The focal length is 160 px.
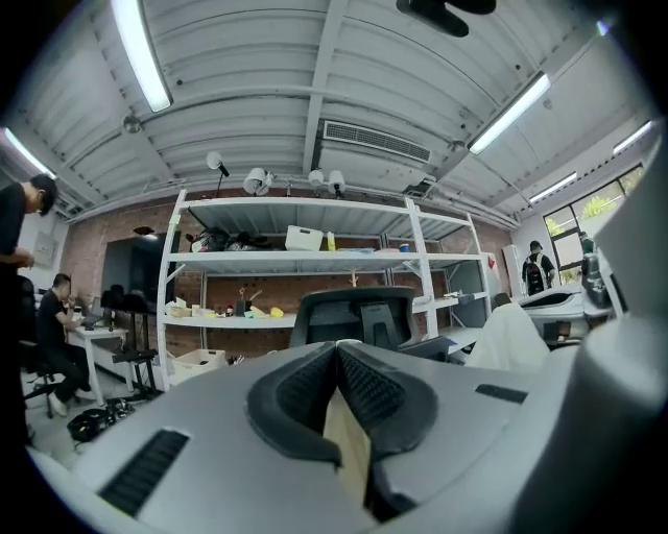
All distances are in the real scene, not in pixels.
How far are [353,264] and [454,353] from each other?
1.568 meters

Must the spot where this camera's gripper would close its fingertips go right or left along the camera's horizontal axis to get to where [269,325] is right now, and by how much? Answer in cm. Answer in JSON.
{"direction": "left", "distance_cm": 37.2}

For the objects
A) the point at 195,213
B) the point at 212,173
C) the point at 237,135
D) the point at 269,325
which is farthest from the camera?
the point at 212,173

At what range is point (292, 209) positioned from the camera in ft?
3.859

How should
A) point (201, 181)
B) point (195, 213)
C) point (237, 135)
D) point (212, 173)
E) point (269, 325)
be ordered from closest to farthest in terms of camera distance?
point (269, 325), point (195, 213), point (237, 135), point (201, 181), point (212, 173)

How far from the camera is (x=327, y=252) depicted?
1026mm

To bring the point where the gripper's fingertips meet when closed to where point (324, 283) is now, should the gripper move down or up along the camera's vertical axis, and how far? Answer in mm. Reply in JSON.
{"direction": "down", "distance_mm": 117}

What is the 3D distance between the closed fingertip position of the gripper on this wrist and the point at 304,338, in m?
0.265

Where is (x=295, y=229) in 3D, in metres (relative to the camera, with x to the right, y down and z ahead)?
(-0.256, -0.245, 1.018)

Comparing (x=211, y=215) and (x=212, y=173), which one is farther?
(x=212, y=173)

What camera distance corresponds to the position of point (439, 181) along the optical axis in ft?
6.262

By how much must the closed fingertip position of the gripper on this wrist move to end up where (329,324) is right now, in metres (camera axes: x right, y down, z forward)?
(-0.020, 0.086, 0.254)

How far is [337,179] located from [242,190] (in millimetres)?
1242

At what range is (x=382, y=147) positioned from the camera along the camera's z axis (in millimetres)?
1342

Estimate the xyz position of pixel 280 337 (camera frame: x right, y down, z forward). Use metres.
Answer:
(-0.524, 0.685, 1.409)

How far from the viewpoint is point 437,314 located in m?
1.812

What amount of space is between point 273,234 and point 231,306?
0.834m

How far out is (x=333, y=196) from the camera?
188.6 cm

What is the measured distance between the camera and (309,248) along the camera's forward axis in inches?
40.14

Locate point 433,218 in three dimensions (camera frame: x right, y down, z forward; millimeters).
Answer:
(967, -473, 1361)

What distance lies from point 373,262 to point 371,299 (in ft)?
3.151

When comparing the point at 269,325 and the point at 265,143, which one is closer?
the point at 269,325

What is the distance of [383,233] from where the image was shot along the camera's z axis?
5.867 ft

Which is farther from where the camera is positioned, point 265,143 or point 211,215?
point 265,143

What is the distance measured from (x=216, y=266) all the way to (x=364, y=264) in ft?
3.895

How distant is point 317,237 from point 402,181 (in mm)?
1547

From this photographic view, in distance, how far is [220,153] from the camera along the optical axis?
1419mm
